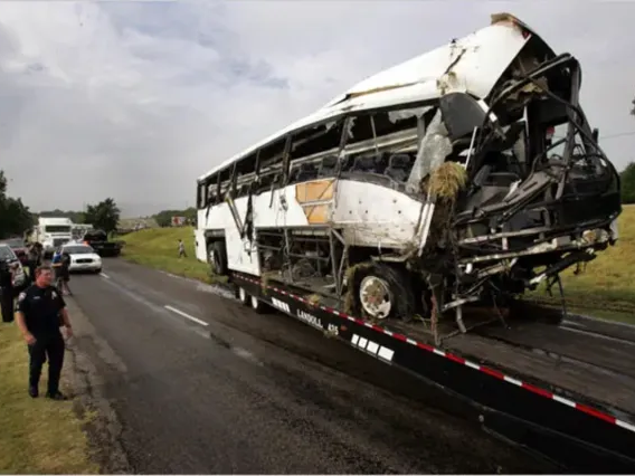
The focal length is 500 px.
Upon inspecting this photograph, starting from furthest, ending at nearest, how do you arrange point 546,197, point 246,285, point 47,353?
1. point 246,285
2. point 47,353
3. point 546,197

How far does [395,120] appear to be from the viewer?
247 inches

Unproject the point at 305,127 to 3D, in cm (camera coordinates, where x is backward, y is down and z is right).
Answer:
(-783, -171, -18)

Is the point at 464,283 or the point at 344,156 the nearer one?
the point at 464,283

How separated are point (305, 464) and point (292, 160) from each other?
537cm

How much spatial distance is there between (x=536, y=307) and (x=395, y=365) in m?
2.22

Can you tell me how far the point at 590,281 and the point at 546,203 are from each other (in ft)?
31.8

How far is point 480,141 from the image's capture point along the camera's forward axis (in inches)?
203

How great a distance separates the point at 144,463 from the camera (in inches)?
166

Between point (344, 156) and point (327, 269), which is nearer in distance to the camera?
point (344, 156)

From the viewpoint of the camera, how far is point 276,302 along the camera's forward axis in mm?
8953

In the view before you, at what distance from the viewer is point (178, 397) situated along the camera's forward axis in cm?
574

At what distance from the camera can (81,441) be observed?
15.3ft

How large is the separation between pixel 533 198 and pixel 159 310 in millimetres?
9066

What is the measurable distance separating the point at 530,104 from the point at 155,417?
17.8ft

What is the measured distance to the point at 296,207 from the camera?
7873 mm

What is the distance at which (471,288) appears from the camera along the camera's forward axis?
208 inches

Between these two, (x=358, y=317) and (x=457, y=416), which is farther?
(x=358, y=317)

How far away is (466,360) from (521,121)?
3.02m

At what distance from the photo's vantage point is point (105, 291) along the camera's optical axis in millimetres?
15553

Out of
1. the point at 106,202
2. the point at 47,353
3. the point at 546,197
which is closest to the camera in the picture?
the point at 546,197

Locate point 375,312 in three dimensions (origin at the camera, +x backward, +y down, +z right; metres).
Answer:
(-6.26, 0.92, 0.71)

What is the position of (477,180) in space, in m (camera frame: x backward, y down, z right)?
(-5.30, -0.60, 1.68)
